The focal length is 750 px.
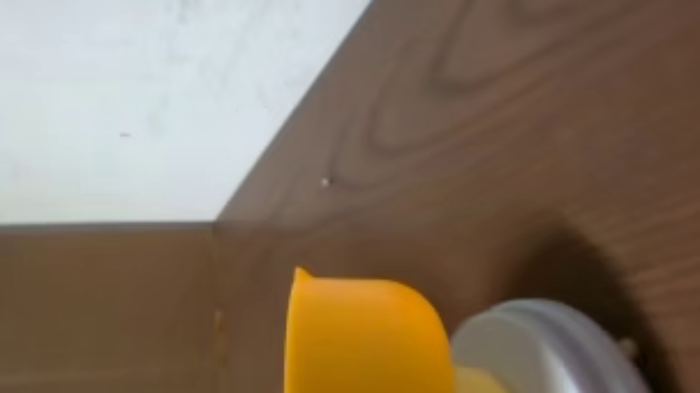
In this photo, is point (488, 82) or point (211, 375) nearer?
point (488, 82)

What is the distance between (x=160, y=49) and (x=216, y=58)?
2.03 inches

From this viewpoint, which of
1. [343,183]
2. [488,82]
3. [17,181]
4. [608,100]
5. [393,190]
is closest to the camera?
[608,100]

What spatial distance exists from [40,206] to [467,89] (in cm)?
73.8

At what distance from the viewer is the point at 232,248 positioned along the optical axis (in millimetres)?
1028

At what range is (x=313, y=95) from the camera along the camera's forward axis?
719mm

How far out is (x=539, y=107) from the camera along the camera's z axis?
1.302 feet

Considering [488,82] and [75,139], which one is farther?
[75,139]

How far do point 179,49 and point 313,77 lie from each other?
13.7 centimetres

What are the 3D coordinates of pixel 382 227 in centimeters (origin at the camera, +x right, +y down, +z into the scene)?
(2.2, 2.4, 57.2)

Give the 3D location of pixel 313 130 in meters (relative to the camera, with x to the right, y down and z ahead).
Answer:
(-0.037, -0.062, 0.719)

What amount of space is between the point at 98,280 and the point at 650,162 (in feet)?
2.934

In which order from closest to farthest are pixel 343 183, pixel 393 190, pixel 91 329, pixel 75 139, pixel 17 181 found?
pixel 393 190, pixel 343 183, pixel 75 139, pixel 17 181, pixel 91 329

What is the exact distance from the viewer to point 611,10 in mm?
350

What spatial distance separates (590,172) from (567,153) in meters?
0.019

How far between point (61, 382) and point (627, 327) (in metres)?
0.867

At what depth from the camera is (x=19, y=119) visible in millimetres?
728

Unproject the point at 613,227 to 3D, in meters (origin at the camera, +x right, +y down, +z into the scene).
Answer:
(0.115, 0.014, 0.349)

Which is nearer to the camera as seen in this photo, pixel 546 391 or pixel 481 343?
pixel 546 391

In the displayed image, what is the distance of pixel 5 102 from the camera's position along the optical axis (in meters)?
0.691

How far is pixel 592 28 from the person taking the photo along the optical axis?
36.1 cm

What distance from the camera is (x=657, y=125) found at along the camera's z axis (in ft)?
1.068

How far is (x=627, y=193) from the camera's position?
1.115 feet
